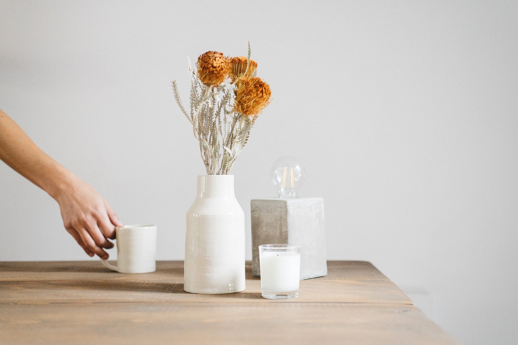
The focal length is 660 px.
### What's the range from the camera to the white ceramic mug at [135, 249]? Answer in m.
Around 1.255 m.

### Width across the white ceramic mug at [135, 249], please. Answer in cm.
Around 9.9 cm.

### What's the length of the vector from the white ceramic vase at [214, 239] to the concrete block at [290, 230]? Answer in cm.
Around 17.1 cm.

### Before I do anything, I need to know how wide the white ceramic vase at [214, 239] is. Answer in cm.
Around 9.5 cm.

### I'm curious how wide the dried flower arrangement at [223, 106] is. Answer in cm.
Around 19.6 cm.

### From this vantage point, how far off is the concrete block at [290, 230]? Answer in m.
Around 1.183 m.

